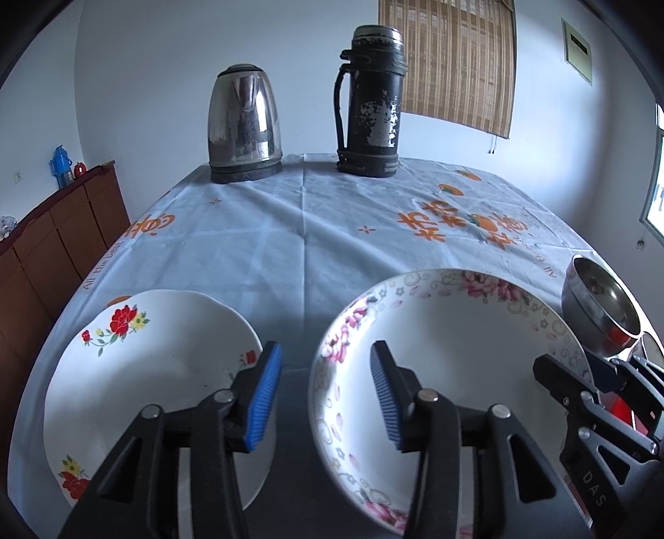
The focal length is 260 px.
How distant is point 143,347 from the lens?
0.15 meters

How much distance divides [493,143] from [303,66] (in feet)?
5.09

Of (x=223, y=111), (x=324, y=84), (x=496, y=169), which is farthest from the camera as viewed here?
(x=496, y=169)

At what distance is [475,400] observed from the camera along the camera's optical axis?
132mm

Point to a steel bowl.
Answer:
[602, 307]

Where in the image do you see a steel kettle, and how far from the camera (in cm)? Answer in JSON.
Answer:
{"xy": [245, 125], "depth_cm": 39.5}

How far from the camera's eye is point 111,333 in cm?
14.1

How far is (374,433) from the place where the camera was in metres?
0.12

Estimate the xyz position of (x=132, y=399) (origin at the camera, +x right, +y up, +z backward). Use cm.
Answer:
(-13.1, -7.9, -12.3)

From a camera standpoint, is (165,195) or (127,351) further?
(165,195)

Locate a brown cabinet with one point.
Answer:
(62, 232)

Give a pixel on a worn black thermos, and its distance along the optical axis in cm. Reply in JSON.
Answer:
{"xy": [372, 104], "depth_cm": 37.7}

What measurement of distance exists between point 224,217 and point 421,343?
29.2 cm

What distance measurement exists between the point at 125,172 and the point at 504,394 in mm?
2499

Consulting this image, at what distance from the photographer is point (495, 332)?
15.4cm

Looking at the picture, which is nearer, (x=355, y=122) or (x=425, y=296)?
(x=425, y=296)

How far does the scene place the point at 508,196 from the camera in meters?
0.49

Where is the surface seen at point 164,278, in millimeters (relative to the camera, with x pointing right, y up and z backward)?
(-164, 5, -224)

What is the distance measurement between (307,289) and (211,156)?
40.4cm

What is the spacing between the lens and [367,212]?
33.7 cm

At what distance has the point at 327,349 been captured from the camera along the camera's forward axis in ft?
0.40
